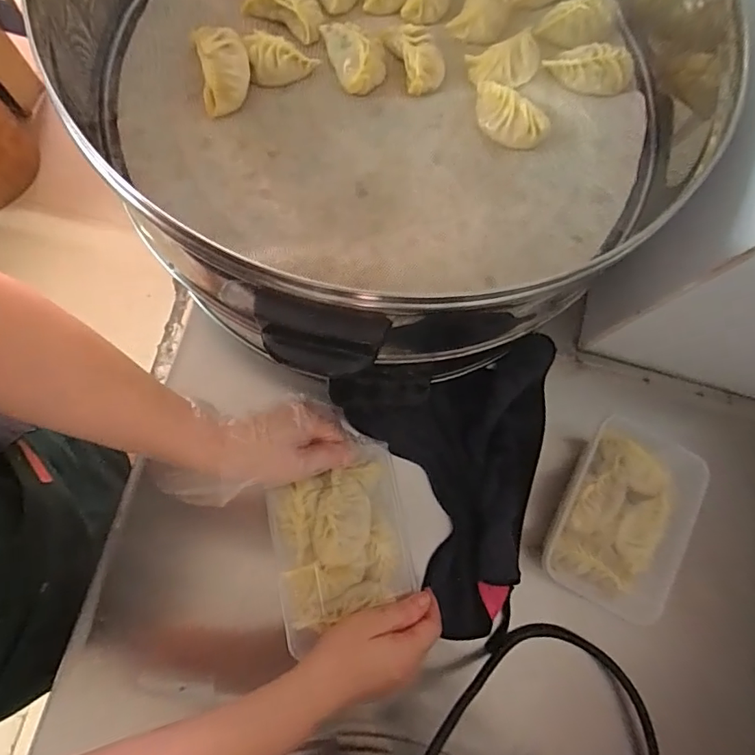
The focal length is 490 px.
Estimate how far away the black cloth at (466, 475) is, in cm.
45.9
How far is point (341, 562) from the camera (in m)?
0.413
